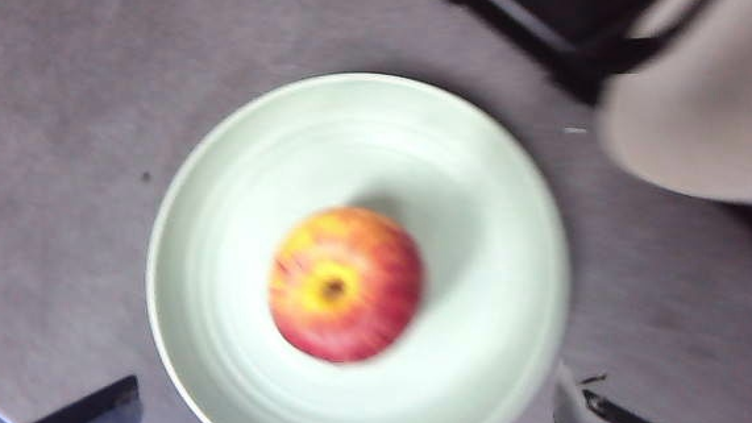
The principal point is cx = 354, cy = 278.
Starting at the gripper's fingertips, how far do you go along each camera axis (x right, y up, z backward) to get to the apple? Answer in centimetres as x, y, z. (-0.3, 2.3, -11.1)
